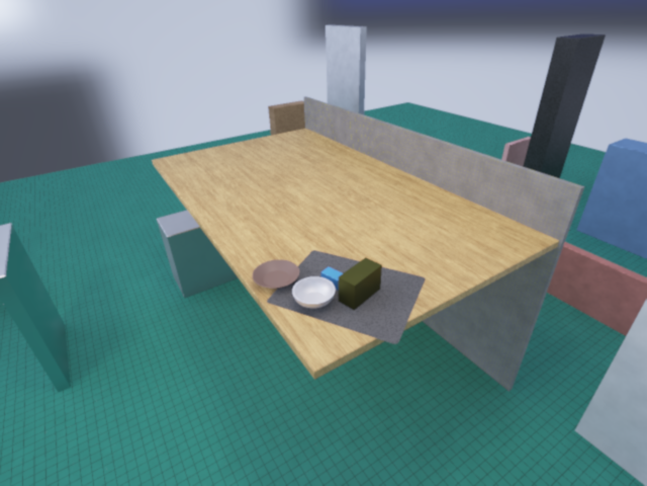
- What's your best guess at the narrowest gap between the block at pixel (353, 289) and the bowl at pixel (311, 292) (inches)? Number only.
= 0.4
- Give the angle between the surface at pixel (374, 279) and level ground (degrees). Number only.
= 90
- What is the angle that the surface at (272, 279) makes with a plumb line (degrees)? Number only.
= 89
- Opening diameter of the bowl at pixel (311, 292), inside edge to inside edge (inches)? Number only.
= 4.5
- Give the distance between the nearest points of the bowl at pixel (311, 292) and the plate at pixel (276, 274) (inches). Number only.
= 1.2
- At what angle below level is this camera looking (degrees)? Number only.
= 32
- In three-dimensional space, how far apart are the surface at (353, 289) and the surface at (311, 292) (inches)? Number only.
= 6.2
